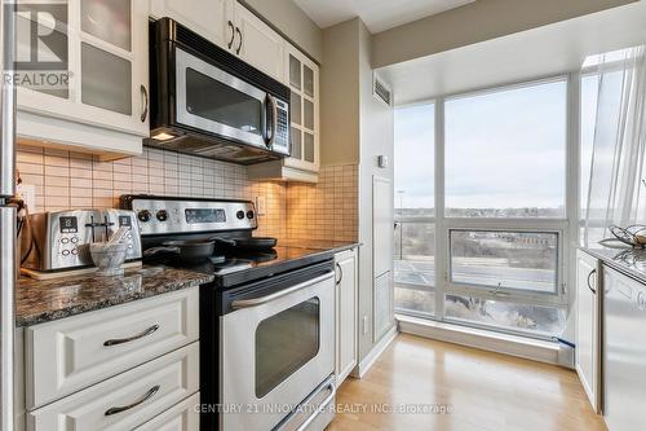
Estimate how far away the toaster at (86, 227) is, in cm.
97.9
